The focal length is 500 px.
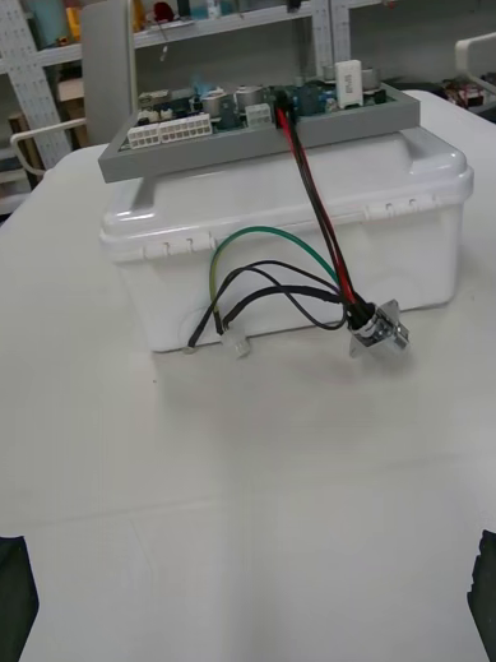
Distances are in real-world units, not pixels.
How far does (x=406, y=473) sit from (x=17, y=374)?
0.310m

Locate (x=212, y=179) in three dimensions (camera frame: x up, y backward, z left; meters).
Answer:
(0.098, -0.322, 0.023)

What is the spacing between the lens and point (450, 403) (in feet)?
0.984

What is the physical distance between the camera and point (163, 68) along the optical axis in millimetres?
2649

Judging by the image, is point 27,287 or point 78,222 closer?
point 27,287

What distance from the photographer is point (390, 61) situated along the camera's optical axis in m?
2.826

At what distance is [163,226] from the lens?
0.333m

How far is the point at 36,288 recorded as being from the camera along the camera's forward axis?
537mm

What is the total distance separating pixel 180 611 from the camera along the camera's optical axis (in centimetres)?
22.6

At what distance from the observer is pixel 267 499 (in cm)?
26.8

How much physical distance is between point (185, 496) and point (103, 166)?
8.08 inches

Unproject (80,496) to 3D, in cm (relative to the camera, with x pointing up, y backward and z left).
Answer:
(-9.6, -29.2, 9.6)

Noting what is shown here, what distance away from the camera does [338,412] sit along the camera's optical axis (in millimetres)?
310

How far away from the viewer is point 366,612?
0.211 metres

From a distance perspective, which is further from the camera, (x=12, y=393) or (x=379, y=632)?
(x=12, y=393)

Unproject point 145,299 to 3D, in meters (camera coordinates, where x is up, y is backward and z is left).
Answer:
(0.023, -0.367, 0.074)

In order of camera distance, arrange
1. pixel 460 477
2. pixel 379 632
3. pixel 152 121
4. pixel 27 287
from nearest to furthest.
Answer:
pixel 379 632 → pixel 460 477 → pixel 152 121 → pixel 27 287

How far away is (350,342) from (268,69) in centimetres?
280.3

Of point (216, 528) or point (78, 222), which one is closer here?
point (216, 528)

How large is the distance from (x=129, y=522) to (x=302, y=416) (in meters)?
0.117

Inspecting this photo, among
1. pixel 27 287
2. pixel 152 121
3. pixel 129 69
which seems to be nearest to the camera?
pixel 152 121

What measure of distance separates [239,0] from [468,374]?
2587mm

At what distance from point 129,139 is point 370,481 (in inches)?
10.07
